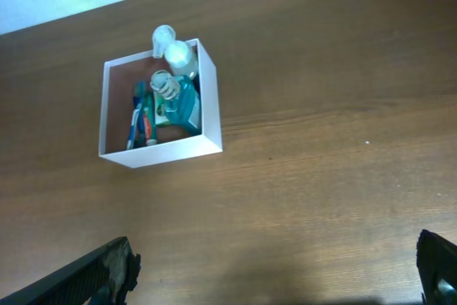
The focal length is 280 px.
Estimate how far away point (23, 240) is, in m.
0.550
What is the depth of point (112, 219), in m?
0.525
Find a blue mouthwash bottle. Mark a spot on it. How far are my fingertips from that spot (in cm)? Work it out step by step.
Where the fingertips would meet: at (262, 252), depth ≈ 9.5 cm
Blue mouthwash bottle: at (174, 87), depth ≈ 39.0 cm
Forward = object depth − fingertip depth = 39.0 − 9.5 = 29.5 cm
Right of the fingertips ≈ -12.6 cm
Down from the fingertips ≈ -12.6 cm
Distance = √(forward² + right² + down²) = √(29.5² + (-12.6)² + (-12.6)²) = 34.5 cm
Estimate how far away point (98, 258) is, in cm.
7.6
